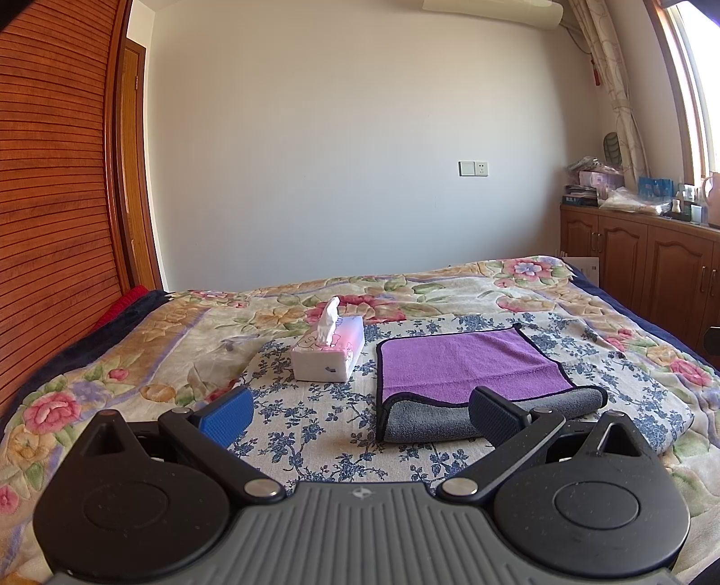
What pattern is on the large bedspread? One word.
Floral
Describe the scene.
A bed in a bright room is covered with patterned fabric, with a folded-over purple and grey cloth and a tissue box lying on top. Behind it is a plain pale wall, with brown cabinets holding assorted items by a window on the right and a reddish-brown slatted surface on the left. Dark gripper parts fill the bottom of the view.
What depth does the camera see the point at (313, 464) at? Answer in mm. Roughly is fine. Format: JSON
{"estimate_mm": 340}
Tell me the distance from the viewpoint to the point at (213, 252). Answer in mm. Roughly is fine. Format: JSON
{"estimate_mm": 1842}
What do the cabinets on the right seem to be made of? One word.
Wood
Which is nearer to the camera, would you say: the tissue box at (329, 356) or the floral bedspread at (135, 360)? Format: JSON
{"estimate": "tissue box"}
